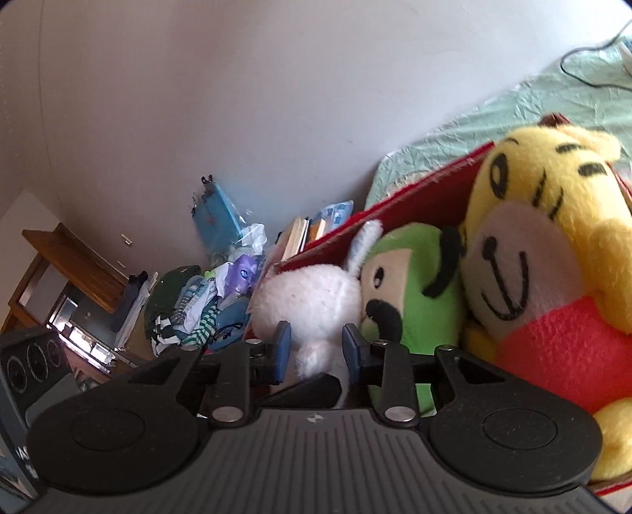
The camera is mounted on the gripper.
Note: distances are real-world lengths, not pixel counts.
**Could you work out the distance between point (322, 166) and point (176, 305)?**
About 0.524 meters

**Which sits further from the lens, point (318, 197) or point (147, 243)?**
Point (147, 243)

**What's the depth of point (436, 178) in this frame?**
About 0.184 meters

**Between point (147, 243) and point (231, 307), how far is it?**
About 0.995 meters

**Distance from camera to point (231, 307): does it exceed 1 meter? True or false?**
False

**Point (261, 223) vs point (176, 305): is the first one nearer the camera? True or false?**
False

